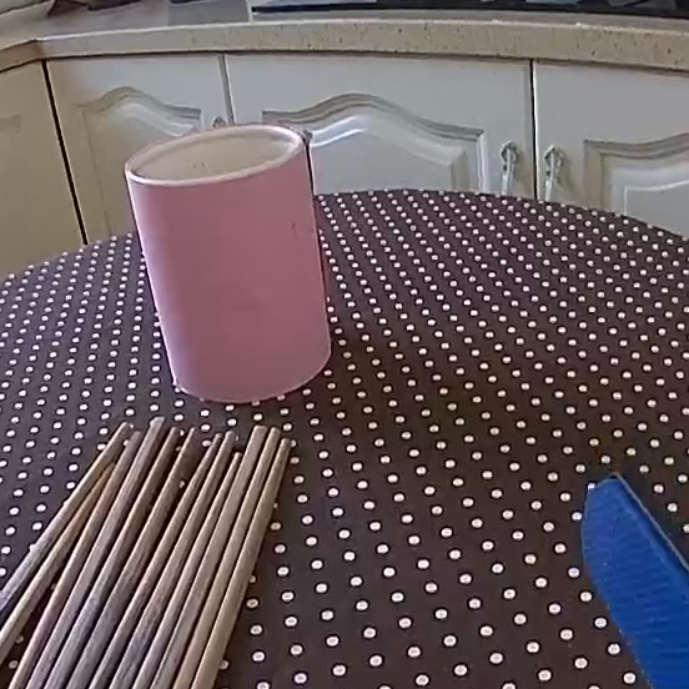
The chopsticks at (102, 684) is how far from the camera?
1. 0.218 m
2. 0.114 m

1. 0.218 m

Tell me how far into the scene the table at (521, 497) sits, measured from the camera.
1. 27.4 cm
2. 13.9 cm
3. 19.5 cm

1. 27.4 cm

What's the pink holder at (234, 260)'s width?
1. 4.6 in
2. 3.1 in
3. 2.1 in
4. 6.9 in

2. 3.1 in

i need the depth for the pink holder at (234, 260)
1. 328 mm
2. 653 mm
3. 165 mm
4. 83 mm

1. 328 mm

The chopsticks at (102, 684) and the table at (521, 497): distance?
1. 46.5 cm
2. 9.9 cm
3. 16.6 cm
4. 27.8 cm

3. 16.6 cm

